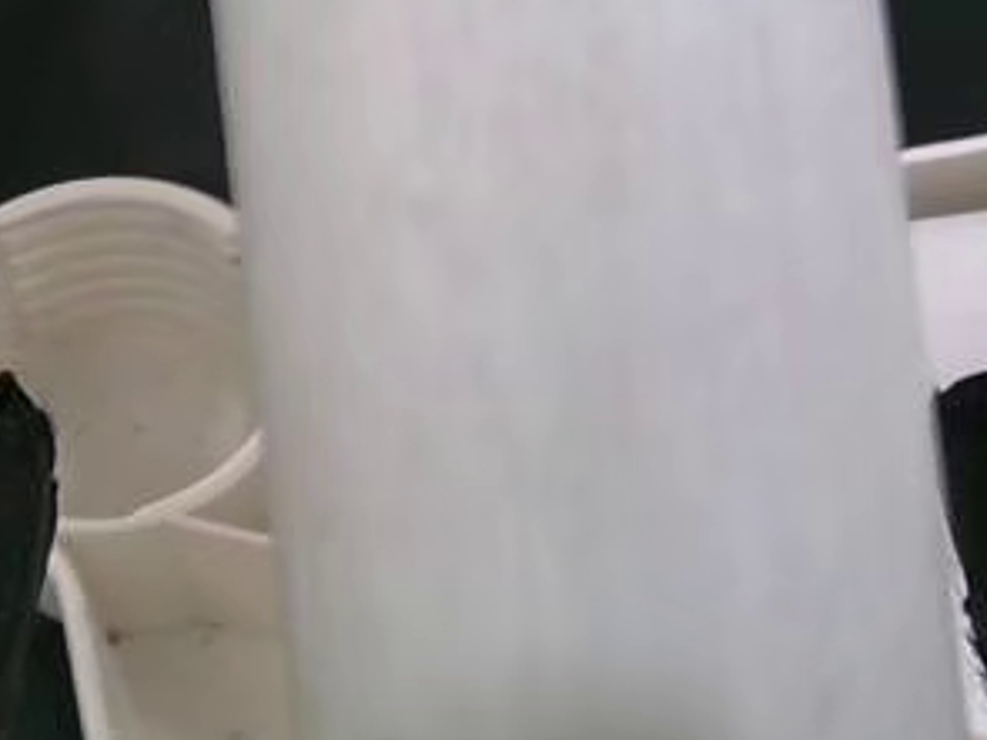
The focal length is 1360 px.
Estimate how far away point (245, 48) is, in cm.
6.7
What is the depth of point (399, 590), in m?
0.061
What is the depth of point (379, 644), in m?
0.061
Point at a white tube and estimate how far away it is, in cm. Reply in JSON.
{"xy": [550, 1], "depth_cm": 5.7}
